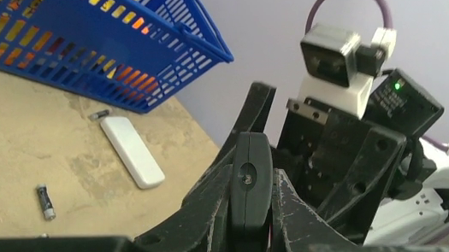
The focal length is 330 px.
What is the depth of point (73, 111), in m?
0.503
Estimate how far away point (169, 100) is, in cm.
77.4
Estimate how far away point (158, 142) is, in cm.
63.0
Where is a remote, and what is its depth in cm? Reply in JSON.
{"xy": [141, 164], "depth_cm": 52.3}
